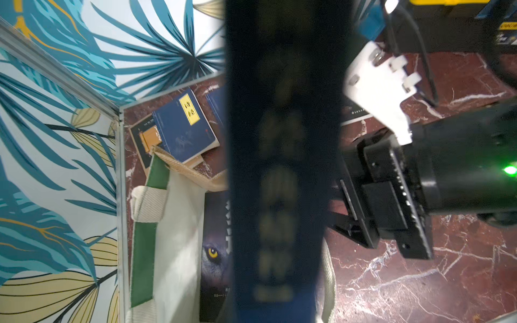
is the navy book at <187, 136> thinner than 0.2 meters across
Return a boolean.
true

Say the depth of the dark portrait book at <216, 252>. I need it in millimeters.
348 millimeters

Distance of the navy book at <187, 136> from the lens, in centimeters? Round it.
48 centimeters

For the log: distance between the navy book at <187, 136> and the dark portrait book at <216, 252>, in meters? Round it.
0.28 meters

